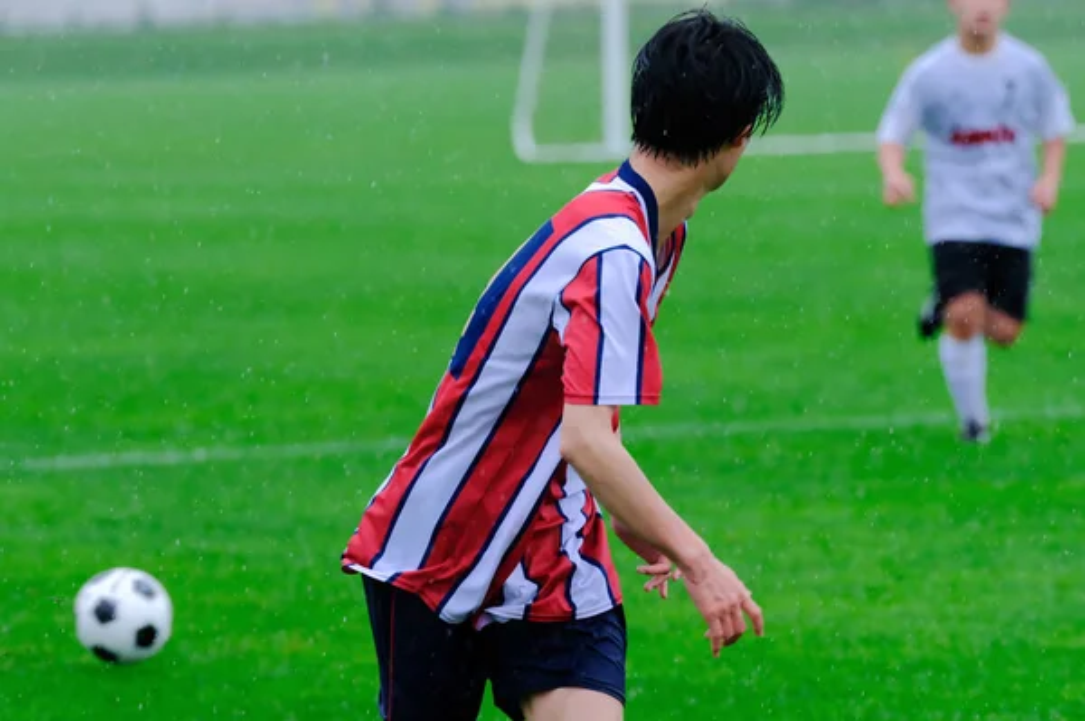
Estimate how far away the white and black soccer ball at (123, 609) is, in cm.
1224.2
